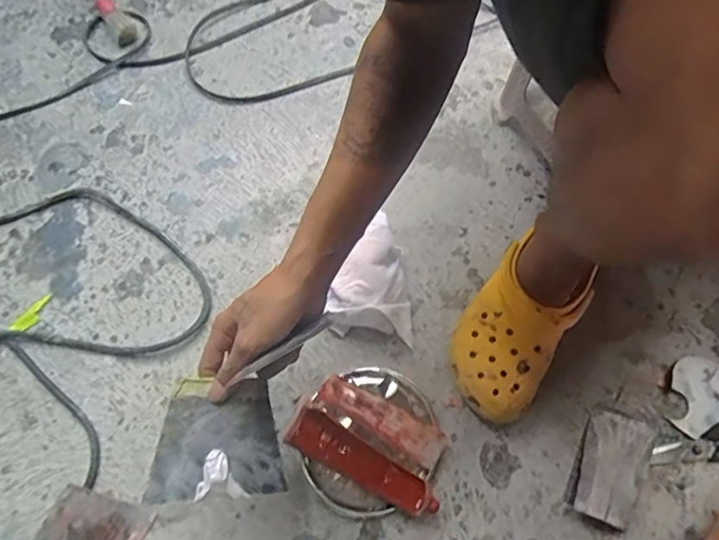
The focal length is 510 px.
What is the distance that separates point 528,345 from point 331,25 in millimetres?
571

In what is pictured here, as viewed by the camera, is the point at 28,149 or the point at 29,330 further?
the point at 28,149

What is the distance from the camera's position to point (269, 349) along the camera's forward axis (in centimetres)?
43.2

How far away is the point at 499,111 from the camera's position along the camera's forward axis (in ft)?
2.408

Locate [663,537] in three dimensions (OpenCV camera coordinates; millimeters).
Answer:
(314, 276, 529)

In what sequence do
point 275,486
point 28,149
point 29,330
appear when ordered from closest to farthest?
point 275,486, point 29,330, point 28,149

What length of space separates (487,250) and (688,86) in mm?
498

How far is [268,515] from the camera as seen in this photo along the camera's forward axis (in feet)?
1.765

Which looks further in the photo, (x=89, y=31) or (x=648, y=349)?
(x=89, y=31)

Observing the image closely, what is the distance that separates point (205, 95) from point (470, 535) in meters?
0.658

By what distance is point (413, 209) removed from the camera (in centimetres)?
67.7

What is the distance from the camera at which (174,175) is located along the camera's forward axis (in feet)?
2.264

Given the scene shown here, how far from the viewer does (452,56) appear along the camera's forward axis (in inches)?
16.85

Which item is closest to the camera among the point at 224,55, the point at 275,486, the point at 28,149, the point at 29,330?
the point at 275,486

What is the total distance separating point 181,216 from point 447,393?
40.1 centimetres

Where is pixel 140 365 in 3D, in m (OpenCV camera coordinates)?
(-0.253, 0.111, 0.593)

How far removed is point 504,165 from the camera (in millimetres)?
707

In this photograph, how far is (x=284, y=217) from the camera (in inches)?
26.35

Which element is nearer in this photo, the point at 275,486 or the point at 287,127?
the point at 275,486

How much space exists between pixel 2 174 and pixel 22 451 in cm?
36.5

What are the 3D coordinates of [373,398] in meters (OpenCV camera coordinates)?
(0.015, 0.140, 0.562)

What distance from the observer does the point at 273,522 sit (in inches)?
21.06

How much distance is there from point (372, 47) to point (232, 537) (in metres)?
0.495
